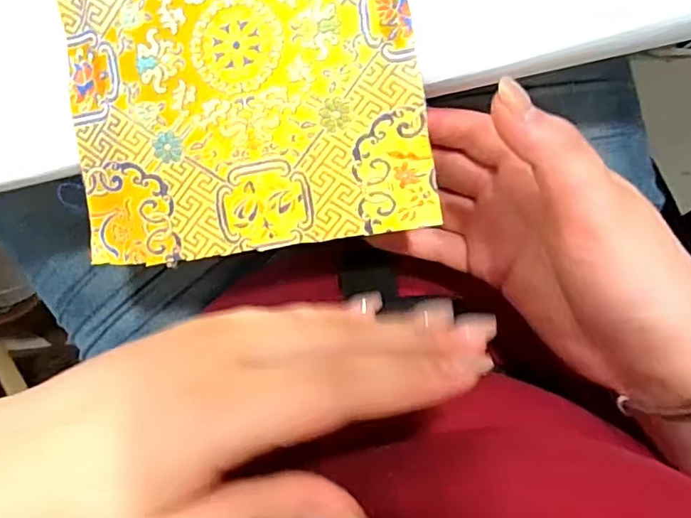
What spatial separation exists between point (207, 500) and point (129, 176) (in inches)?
5.74

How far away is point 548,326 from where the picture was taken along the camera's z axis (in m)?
0.283

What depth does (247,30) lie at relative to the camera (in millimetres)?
232

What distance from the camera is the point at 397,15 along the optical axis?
0.240 meters

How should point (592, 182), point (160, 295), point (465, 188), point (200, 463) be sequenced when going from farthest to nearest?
point (160, 295), point (465, 188), point (592, 182), point (200, 463)

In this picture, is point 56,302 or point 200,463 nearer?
point 200,463

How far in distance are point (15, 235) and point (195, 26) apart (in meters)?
0.279

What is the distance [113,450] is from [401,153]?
0.544 feet

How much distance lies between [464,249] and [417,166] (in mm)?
69

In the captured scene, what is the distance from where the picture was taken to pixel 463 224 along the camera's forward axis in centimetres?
30.2

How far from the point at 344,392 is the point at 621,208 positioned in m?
0.128

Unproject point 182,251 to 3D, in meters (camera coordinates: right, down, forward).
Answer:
(-0.077, -0.004, 0.251)

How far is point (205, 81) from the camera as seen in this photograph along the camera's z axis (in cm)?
23.6

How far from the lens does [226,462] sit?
166 mm

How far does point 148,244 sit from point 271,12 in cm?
12.1

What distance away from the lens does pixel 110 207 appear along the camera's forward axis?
0.246 meters

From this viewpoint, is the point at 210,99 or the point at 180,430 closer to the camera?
the point at 180,430

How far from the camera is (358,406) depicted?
0.588ft

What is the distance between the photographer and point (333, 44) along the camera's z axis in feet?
0.780

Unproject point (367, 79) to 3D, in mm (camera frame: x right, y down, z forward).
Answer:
(9, -80, 242)

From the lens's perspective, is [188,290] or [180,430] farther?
[188,290]

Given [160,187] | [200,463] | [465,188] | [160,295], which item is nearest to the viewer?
[200,463]

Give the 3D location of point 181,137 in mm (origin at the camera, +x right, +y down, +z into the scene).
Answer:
(-75, -56, 240)
